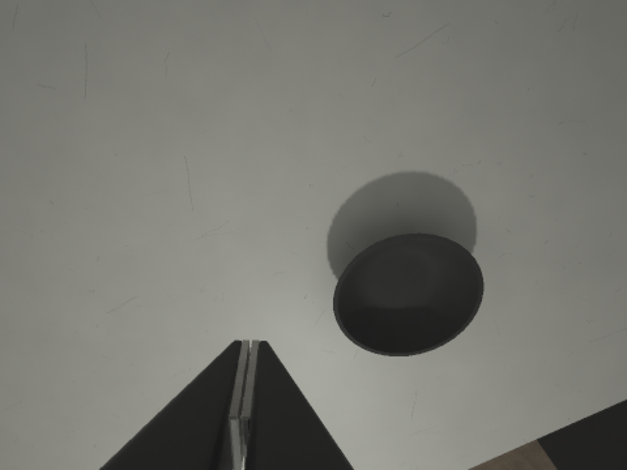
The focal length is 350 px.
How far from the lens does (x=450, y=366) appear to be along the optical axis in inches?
11.95

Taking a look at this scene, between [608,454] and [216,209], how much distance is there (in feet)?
4.715

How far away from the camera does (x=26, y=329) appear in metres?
0.257

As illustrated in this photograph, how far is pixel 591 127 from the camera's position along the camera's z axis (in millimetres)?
230

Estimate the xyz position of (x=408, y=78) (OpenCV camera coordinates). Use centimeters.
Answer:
(5.2, -8.9, 20.8)

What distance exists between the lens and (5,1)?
0.557 feet

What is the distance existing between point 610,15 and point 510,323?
20.1 centimetres

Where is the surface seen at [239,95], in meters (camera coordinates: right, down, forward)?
(-0.045, -0.082, 0.202)

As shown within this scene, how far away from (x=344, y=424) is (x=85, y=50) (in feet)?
1.140

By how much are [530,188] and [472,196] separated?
1.42 inches

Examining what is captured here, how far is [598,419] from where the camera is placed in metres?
1.208

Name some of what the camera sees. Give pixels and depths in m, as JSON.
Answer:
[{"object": "bowl", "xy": [408, 294], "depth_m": 0.265}]

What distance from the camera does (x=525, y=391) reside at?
0.321m

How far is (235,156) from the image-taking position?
21.6cm

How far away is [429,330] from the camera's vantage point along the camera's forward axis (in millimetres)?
264
